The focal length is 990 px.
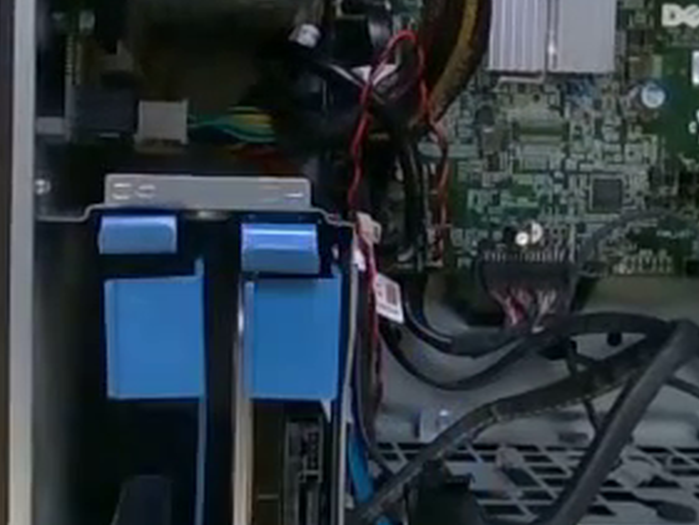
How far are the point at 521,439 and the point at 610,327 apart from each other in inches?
2.04

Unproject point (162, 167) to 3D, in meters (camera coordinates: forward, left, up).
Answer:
(0.256, 0.049, 0.025)

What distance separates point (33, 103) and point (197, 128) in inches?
3.29

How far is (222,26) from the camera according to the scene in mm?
306

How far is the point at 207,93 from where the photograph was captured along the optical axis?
33.8 cm

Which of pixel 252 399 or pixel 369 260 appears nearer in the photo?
pixel 252 399

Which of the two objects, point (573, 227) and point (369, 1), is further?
point (573, 227)

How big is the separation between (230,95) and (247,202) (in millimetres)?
135

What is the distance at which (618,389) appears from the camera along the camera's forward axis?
377mm

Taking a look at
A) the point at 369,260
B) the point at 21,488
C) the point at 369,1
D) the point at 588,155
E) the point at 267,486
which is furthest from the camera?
the point at 588,155

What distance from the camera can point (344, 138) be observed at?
297 mm

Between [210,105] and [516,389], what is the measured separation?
15.3 centimetres

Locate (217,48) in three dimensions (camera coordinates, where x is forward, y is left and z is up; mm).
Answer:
(333, 45, 73)

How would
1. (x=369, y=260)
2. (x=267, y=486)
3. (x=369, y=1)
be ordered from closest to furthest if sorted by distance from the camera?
(x=267, y=486) → (x=369, y=260) → (x=369, y=1)

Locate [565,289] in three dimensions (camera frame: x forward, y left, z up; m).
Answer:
(0.362, -0.075, -0.009)

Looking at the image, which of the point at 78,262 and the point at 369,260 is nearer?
the point at 78,262

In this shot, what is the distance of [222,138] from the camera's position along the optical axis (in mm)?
279

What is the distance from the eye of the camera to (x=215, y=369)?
227 millimetres

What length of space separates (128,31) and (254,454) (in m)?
0.11

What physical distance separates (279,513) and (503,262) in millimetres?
162

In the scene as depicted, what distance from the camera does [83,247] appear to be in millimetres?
216

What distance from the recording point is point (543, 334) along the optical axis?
359 millimetres

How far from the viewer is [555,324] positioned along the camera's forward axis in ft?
1.19
